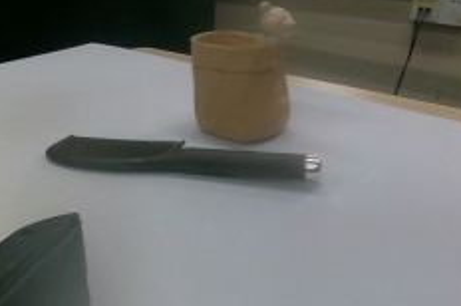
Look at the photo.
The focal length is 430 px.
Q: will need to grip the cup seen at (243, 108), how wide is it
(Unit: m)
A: 0.074 m
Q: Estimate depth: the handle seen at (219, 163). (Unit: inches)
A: 12.1 in
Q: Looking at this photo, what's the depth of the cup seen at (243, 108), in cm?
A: 34.5 cm
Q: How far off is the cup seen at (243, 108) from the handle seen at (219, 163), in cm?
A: 6.3 cm
